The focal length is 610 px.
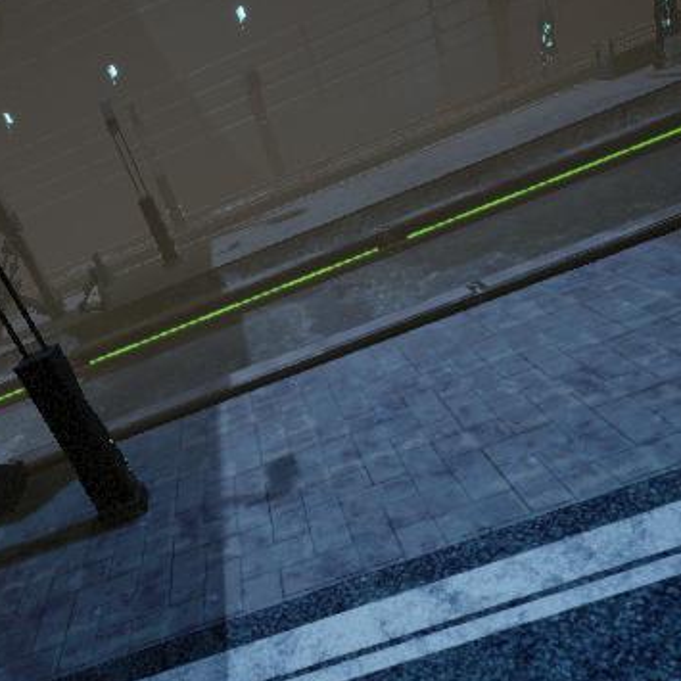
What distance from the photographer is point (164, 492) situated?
321 inches

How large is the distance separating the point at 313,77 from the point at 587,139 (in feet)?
53.1

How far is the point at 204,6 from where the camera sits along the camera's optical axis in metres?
30.3

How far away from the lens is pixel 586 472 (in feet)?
20.5

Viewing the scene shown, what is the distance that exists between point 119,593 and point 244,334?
10339mm

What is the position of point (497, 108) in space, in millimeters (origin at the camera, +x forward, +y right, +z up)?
(27670, 6072, 9189)

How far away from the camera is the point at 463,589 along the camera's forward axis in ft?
17.4

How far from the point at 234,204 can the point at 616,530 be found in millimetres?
26776

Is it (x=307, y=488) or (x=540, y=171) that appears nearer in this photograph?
(x=307, y=488)

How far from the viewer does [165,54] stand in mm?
30499

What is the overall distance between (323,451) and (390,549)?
2.18 meters

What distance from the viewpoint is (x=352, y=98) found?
108ft

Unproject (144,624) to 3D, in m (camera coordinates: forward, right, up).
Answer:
(5.88, -2.05, -2.97)

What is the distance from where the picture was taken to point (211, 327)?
17.8m

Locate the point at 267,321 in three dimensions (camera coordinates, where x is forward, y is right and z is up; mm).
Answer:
(16695, -2067, 456)

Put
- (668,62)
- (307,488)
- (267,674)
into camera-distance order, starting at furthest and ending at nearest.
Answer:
(668,62)
(307,488)
(267,674)

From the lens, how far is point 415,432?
25.4 feet

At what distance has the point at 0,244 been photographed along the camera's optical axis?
31367 millimetres

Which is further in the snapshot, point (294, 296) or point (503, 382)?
point (294, 296)

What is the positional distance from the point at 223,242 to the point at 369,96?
14637mm

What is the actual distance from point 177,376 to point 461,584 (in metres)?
11.1

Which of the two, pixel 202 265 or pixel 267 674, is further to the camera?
pixel 202 265

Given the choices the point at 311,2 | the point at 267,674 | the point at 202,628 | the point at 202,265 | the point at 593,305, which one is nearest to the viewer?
the point at 267,674
